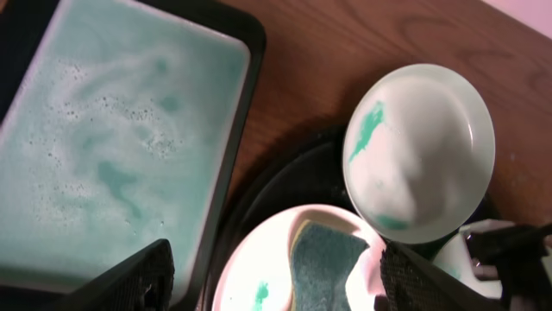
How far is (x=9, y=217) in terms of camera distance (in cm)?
21.0

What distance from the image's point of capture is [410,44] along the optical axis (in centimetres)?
36.0

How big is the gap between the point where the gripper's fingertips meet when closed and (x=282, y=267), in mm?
183

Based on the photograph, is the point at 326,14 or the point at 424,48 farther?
the point at 424,48

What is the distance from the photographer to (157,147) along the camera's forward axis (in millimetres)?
248

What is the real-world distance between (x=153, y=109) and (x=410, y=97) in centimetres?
25.6

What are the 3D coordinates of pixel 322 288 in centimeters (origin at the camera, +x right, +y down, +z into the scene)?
(4.3, 12.9, 27.2)

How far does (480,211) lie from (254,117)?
0.948 feet

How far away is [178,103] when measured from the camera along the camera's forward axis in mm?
260

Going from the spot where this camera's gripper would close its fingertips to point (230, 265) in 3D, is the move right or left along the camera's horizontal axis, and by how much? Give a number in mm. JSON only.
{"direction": "left", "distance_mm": 40}

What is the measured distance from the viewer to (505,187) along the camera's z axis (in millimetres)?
371

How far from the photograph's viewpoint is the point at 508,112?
39.5cm

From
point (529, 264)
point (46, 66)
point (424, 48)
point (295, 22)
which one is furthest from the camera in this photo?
point (424, 48)

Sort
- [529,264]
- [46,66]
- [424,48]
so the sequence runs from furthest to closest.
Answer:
[424,48], [46,66], [529,264]

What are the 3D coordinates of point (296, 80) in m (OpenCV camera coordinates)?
(0.020, -0.082, 0.303)

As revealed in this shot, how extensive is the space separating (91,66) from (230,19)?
0.13m

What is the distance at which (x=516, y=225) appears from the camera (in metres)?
0.21

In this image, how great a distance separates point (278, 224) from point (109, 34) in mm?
229

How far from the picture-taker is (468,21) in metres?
0.40

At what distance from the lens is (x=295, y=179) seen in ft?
0.92

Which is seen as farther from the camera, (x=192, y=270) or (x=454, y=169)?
(x=454, y=169)

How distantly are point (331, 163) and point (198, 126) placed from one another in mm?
139

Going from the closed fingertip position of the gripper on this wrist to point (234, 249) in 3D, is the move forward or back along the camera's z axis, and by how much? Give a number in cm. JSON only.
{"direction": "forward", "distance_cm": 15.6}

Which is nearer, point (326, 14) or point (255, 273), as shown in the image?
point (255, 273)

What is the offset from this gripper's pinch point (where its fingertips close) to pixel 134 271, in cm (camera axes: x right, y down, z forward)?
(-3.6, -0.4, -2.4)

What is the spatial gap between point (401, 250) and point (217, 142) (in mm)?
209

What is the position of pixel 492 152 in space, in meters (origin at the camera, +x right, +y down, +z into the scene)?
(0.236, -0.004, 0.305)
